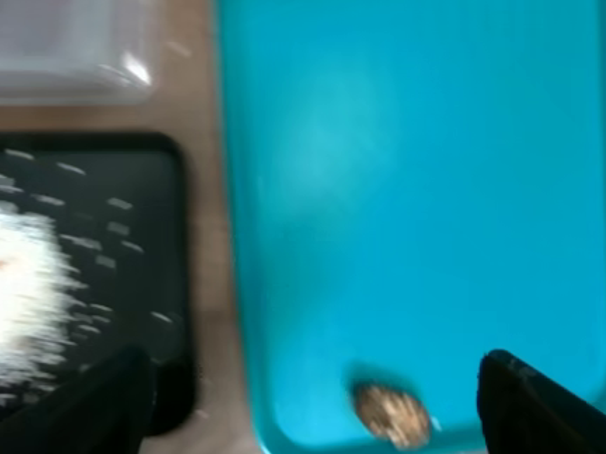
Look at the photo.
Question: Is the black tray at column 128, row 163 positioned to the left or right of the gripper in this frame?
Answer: left

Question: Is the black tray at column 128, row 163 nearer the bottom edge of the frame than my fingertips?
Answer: no

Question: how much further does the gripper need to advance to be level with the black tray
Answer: 21.0 cm

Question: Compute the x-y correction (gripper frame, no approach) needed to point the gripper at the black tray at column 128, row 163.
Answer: 12.5 cm left; 3.4 cm down

